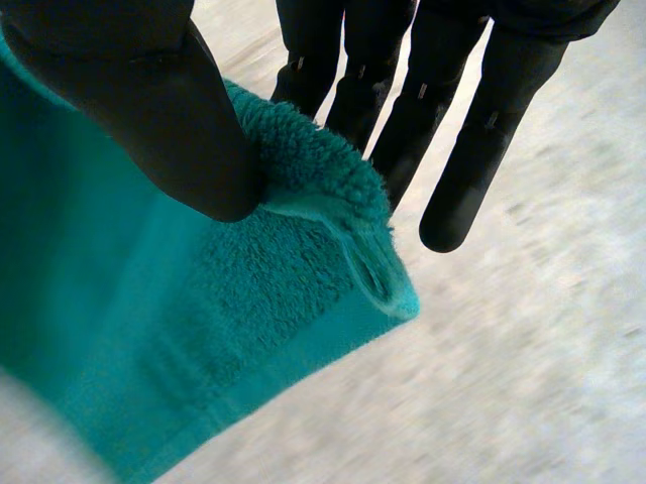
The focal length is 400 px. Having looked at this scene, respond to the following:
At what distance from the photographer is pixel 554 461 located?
1.596ft

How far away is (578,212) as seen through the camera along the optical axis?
51.0 cm

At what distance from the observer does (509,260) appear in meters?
0.497

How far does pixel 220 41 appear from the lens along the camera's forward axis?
0.467 metres

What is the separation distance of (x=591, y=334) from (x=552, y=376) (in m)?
0.076

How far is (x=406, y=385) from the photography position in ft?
1.549

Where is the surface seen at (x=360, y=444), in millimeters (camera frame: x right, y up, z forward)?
(48, -240, 461)

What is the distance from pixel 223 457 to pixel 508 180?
0.480m

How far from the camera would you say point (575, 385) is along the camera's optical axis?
495 millimetres

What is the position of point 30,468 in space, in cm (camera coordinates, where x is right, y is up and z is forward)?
(-31.1, -24.8, 42.5)

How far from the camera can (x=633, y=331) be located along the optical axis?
0.507m

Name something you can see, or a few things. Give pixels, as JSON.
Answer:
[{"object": "towel", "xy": [182, 323]}]

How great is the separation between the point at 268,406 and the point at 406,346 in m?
0.175

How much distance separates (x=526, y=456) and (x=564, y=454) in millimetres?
50

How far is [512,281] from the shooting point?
49.6 centimetres
